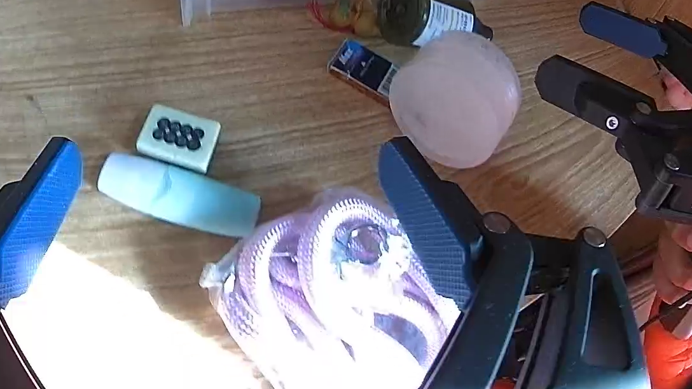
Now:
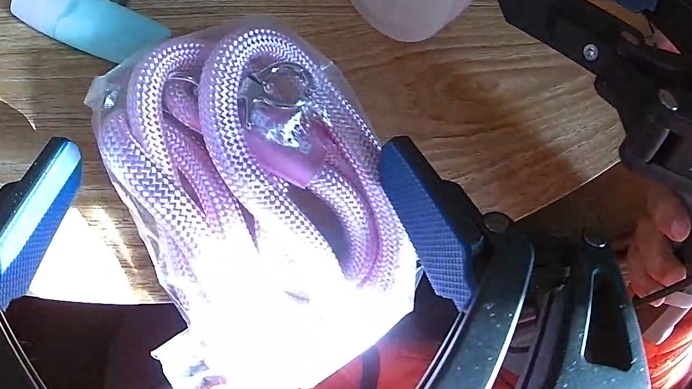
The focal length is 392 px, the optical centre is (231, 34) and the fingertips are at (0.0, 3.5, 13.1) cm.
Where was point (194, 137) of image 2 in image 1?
[297, 293]
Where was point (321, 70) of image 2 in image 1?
[394, 224]
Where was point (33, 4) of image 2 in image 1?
[123, 182]
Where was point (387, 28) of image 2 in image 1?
[441, 159]
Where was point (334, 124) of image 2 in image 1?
[412, 268]
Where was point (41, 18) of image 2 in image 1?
[135, 198]
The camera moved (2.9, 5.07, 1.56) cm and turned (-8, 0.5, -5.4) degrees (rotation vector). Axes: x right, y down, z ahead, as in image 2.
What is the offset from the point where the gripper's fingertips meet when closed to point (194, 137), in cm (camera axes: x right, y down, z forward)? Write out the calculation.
Match in image 1: (297, 293)
Lens distortion: too large to triangulate
Depth ≈ 11.2 cm
Right of the camera = (x − centre x) × depth ÷ focal length = (194 − 231) × 11.2 ÷ 392 = -1.1 cm
Down from the camera = (y − centre y) × depth ÷ focal length = (137 − 34) × 11.2 ÷ 392 = 2.9 cm
From the fingertips = (right, down, depth) − fingertips = (-1.1, 2.9, 11.2) − (0.0, 3.5, 13.1) = (-1.1, -0.6, -1.9) cm
Between the fingers? yes
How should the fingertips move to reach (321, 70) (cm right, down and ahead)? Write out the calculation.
Match in image 1: (394, 224)
Lens distortion: too large to triangulate
Depth ≈ 12.6 cm
Right of the camera = (x − centre x) × depth ÷ focal length = (321 − 231) × 12.6 ÷ 392 = 2.9 cm
Down from the camera = (y − centre y) × depth ÷ focal length = (70 − 34) × 12.6 ÷ 392 = 1.2 cm
From the fingertips = (right, down, depth) − fingertips = (2.9, 1.2, 12.6) − (0.0, 3.5, 13.1) = (2.9, -2.3, -0.5) cm
Between the fingers? no
